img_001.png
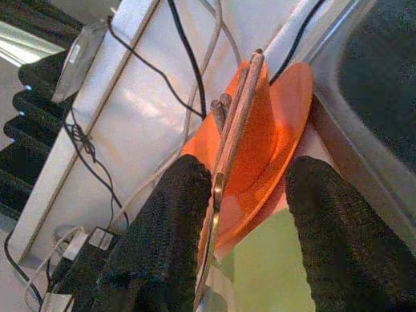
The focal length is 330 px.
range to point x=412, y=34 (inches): 13.0
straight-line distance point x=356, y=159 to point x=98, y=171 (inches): 18.3
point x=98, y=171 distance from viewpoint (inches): 22.6
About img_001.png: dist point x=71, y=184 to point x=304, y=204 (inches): 23.0
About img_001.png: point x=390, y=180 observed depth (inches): 6.8
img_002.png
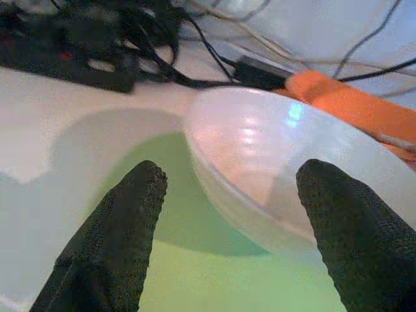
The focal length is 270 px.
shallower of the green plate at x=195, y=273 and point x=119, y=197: point x=119, y=197
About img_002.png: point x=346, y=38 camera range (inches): 16.0
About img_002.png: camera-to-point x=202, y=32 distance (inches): 19.2
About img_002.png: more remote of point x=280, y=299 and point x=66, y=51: point x=66, y=51
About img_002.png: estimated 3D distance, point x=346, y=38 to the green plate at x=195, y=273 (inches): 16.8
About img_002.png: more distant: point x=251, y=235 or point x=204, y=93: point x=204, y=93
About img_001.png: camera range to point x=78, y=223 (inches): 25.7
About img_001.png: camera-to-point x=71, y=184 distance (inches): 23.7
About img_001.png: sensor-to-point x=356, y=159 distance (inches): 8.3
